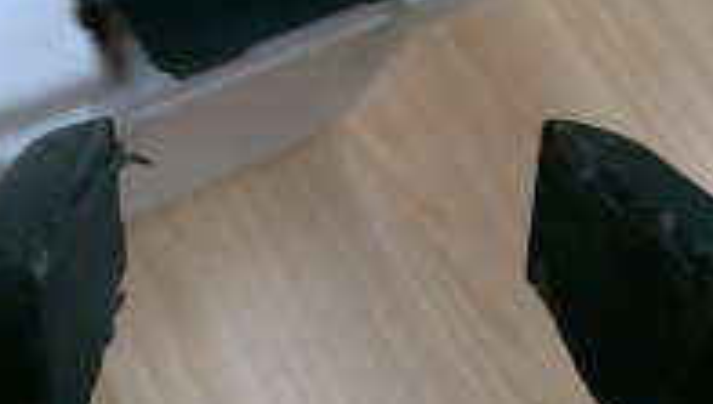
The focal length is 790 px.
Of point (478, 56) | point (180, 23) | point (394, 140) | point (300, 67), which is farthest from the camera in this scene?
point (478, 56)

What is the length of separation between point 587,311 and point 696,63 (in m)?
0.326

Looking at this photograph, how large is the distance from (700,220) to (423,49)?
0.265 m

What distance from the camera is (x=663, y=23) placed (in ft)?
1.247

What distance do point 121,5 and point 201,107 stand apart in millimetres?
64

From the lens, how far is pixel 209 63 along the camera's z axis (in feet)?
0.426

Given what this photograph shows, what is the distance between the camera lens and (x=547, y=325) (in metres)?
0.312

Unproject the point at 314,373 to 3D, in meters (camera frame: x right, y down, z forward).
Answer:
(-0.015, 0.058, 0.278)

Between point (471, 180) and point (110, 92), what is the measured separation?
7.88 inches

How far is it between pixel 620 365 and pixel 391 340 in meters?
0.209

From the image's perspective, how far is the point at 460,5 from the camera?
19.8 centimetres

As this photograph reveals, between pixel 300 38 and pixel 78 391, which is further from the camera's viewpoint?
pixel 300 38

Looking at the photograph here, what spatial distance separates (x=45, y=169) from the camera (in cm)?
8.1

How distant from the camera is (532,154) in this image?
335mm

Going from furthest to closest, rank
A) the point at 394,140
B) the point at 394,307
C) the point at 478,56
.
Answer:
the point at 478,56, the point at 394,140, the point at 394,307

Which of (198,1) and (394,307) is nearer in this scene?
(198,1)

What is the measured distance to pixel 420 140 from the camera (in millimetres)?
320

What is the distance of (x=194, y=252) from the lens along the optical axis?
27.7 centimetres

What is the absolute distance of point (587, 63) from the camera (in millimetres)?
359

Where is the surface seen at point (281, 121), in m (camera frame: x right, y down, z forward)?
(-0.024, -0.026, 0.252)

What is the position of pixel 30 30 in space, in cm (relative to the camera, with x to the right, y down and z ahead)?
(-5.8, -3.0, 13.4)

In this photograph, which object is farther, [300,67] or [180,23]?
[300,67]

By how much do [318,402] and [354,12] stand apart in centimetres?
15.0
